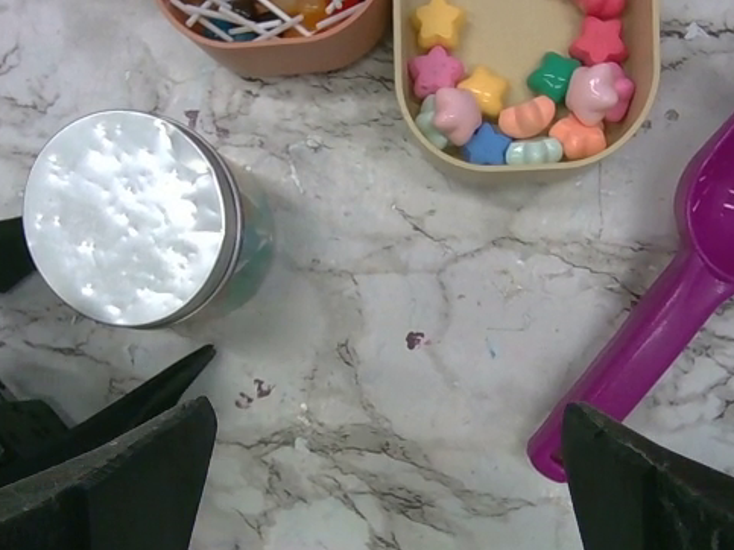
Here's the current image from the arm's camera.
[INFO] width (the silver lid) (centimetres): 8.5
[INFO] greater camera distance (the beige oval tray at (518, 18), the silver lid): beige oval tray
